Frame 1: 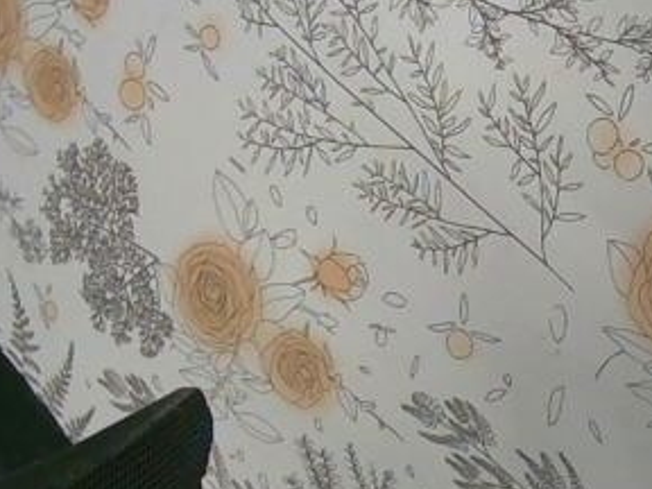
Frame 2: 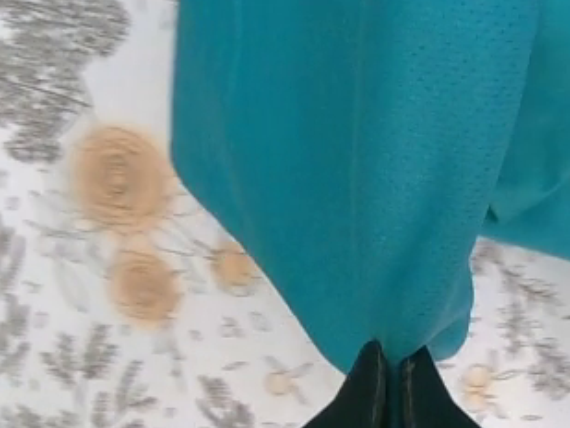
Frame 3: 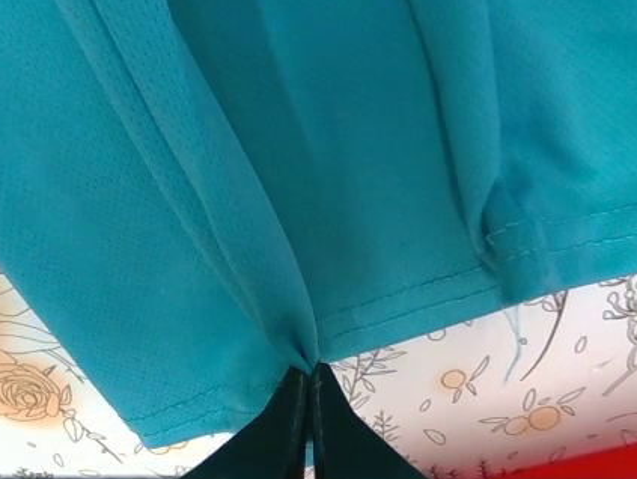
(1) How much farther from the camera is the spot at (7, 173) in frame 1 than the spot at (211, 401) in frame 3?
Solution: 21.4 cm.
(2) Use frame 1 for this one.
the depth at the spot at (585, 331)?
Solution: About 24.3 cm.
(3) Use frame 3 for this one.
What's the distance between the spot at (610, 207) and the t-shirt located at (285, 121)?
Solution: About 8.5 cm.
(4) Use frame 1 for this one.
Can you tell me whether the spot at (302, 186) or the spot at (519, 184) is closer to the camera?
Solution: The spot at (519, 184).
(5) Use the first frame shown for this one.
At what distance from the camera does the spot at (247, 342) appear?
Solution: About 32.0 cm.
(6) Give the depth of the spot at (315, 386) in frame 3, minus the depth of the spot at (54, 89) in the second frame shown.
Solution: -17.3 cm.
